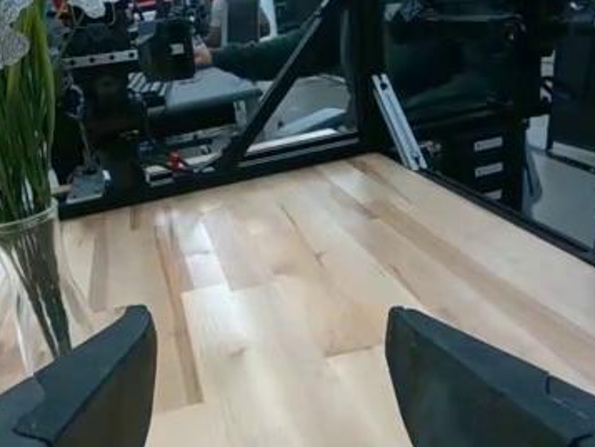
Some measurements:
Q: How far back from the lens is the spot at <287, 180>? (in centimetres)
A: ~72.8 cm.
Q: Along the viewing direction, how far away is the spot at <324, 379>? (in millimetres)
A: ~356 mm.
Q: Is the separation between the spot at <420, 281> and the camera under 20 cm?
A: No.
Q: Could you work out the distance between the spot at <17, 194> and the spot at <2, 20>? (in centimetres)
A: ~10.0 cm.
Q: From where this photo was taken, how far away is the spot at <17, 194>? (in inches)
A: ~11.1 in.
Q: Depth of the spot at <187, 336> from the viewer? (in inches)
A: ~16.4 in.
